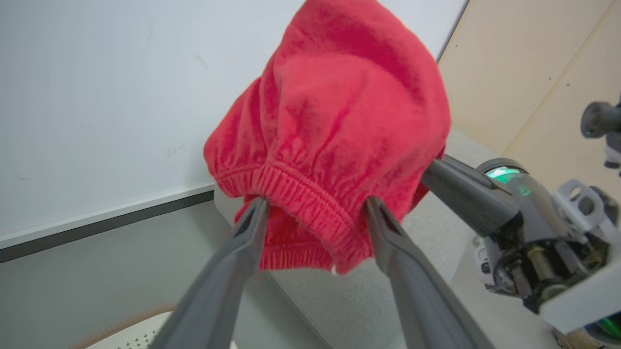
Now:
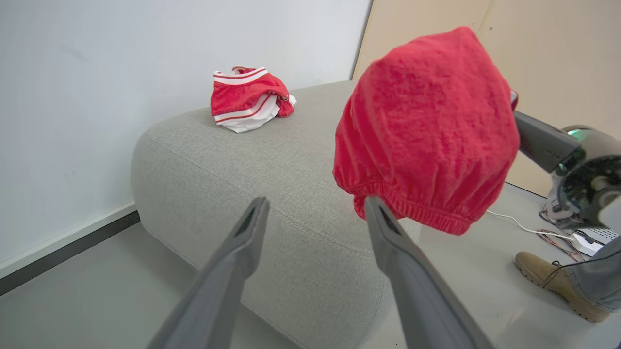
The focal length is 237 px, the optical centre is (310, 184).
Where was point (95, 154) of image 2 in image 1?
[193, 141]
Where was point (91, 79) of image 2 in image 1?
[207, 84]
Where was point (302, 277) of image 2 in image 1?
[344, 277]
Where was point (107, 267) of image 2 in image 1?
[178, 233]
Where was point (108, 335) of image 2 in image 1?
[171, 287]
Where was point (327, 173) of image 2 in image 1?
hidden
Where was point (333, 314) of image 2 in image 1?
[363, 316]
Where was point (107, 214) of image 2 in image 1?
[187, 190]
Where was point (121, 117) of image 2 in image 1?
[218, 116]
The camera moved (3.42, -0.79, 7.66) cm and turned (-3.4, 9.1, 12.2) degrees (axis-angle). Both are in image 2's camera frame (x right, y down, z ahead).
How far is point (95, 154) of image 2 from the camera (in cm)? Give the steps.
Match in image 1: (193, 141)
Lens distortion: too large to triangulate
Estimated depth ≈ 50.9 cm
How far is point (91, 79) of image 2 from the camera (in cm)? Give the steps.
Match in image 1: (207, 84)
Lens distortion: too large to triangulate
Estimated depth ≈ 44.7 cm
